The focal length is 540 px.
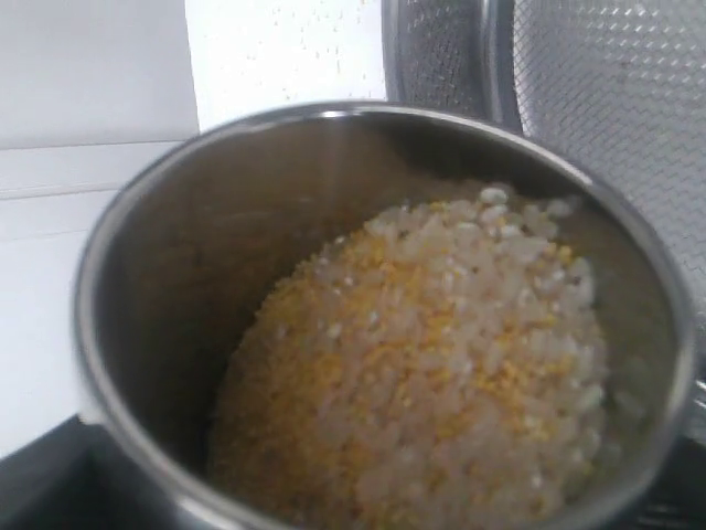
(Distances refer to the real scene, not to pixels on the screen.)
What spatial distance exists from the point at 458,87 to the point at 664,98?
5.9cm

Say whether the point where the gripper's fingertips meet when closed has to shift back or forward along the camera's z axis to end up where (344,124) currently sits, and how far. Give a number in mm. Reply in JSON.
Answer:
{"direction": "back", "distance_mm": 18}

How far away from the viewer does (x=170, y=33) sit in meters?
0.847

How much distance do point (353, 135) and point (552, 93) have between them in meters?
0.094

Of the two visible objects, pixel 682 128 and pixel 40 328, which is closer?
pixel 682 128

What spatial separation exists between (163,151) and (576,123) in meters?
0.788

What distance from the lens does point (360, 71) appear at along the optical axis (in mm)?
265

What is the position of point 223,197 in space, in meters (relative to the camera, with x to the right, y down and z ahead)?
(-0.023, -0.008, 0.099)

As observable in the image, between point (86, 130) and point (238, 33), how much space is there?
0.530 m

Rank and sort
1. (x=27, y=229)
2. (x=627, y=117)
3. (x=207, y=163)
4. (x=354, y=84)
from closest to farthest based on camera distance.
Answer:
(x=207, y=163)
(x=627, y=117)
(x=354, y=84)
(x=27, y=229)

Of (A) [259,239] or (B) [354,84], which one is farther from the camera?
(B) [354,84]

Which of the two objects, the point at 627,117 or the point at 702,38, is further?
the point at 627,117

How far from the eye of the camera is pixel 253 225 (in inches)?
4.25

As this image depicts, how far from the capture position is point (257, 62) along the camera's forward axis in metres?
0.347

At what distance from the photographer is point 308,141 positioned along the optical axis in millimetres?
102

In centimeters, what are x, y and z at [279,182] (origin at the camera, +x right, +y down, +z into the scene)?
(-1.4, -1.1, 10.6)

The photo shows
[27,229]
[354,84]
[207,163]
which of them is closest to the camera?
[207,163]

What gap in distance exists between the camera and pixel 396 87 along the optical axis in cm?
15.9

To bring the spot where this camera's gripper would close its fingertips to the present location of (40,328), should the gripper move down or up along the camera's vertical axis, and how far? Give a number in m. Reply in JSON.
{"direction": "down", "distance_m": 0.091}

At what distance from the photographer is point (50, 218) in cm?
77.1

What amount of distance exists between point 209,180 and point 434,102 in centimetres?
9.4

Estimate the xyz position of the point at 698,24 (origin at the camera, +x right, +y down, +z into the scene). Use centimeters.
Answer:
(7.8, -4.8, 12.3)

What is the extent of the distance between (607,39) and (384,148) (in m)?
0.084

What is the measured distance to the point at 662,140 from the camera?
0.141 m

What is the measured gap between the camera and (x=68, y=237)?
0.787 m

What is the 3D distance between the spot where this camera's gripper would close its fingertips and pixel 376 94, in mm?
169

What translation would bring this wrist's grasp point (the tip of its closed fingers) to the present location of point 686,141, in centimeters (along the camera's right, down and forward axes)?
(8.1, -5.6, 1.6)
